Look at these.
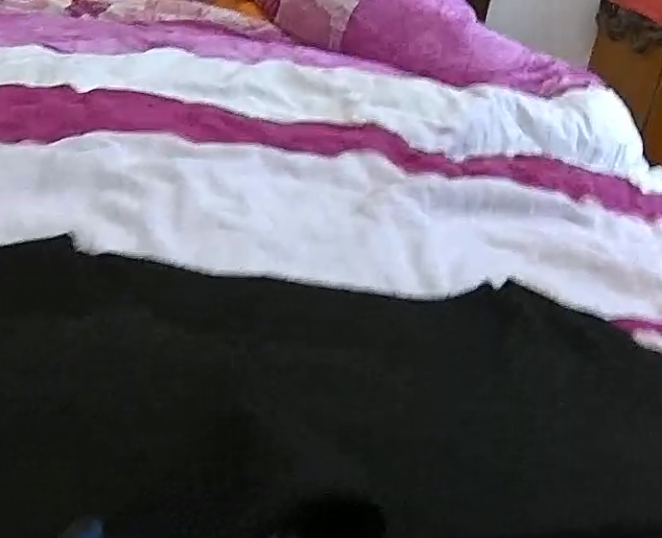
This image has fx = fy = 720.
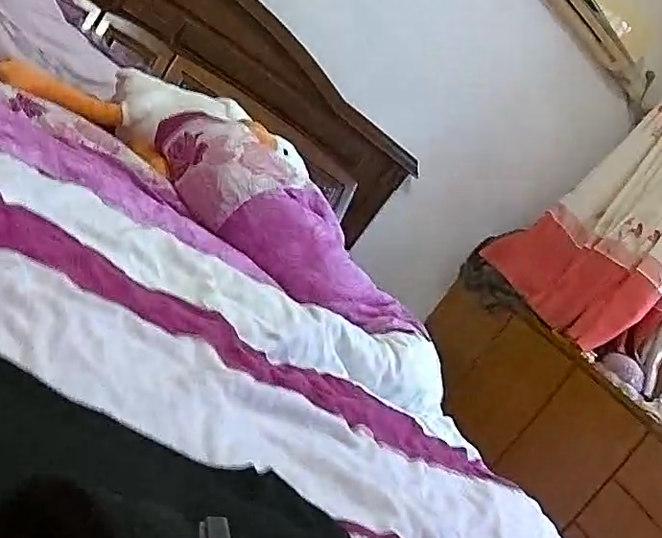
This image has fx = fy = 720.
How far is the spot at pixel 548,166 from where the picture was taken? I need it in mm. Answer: Roughly 2880 mm.
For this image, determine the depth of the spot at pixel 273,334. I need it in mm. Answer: Roughly 956 mm.
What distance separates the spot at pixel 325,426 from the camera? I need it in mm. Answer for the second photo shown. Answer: Roughly 734 mm.
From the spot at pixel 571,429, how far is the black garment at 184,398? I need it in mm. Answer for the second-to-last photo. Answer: Roughly 174 mm.
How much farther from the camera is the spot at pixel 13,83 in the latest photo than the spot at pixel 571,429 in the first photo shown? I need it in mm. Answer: 1216 mm.
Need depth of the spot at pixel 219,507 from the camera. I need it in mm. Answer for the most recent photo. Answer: Roughly 470 mm.
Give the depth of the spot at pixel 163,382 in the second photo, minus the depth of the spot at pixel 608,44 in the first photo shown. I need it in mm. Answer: -1832 mm.
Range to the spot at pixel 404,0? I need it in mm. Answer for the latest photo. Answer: Roughly 2442 mm.
